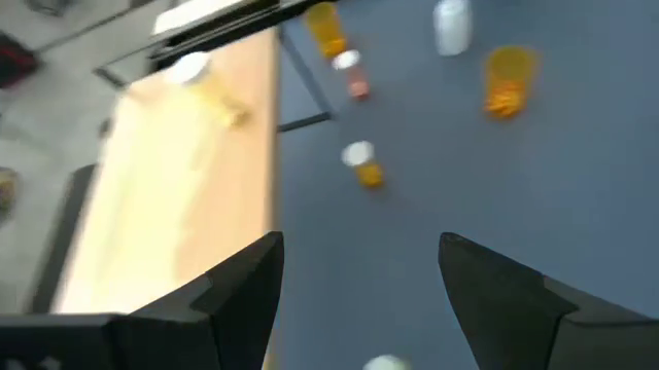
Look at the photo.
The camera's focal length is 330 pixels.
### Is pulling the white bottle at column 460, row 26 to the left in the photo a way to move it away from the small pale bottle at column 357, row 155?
No

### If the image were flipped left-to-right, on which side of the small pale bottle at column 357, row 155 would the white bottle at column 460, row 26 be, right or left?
Left

